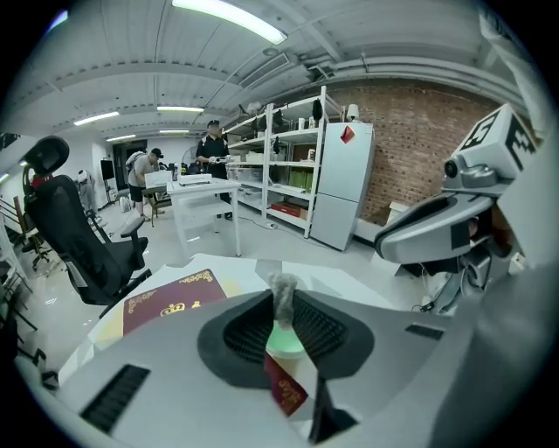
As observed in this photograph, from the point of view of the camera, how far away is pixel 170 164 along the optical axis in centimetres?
359.0

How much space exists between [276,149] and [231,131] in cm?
191.8

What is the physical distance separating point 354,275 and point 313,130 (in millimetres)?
1729

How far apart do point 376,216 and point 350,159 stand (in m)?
0.964

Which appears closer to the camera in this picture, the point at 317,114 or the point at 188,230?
the point at 317,114

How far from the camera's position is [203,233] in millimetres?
1815

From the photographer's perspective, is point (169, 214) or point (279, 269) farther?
point (169, 214)

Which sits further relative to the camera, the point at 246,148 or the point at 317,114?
the point at 246,148

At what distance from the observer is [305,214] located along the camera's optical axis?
80.39 inches

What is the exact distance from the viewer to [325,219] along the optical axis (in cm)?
165.3

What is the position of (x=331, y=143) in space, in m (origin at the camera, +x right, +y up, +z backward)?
(0.591, 0.921, -1.305)

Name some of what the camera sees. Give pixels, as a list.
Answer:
- grey wad (282,294)
- green cup (286,338)

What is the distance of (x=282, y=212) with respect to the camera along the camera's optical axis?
229.7 cm

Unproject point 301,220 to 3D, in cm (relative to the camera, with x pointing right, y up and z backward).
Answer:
(35.0, 6.1, -204.4)

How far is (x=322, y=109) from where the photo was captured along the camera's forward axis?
118.4cm

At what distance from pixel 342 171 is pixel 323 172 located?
0.238m

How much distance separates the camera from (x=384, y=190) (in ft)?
4.906

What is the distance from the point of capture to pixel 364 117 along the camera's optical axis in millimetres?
1367
